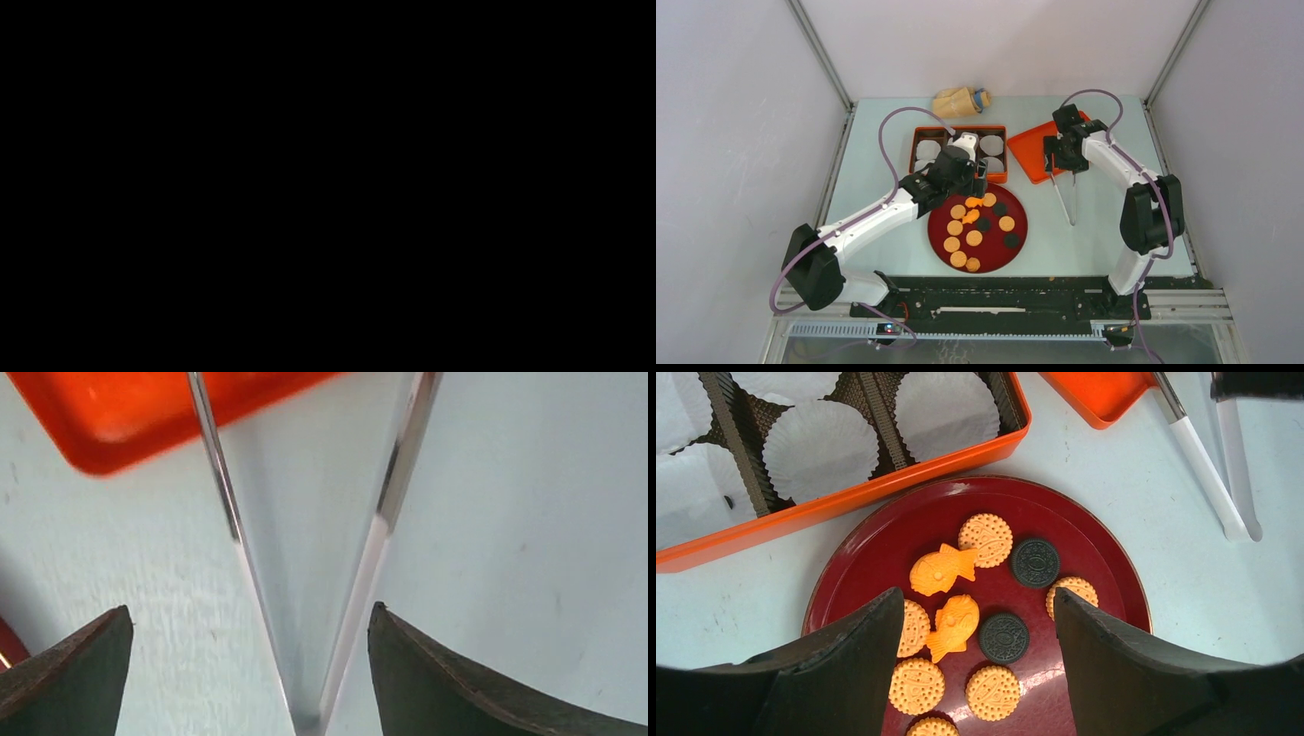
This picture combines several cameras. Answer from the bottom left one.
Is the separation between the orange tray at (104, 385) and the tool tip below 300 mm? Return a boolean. true
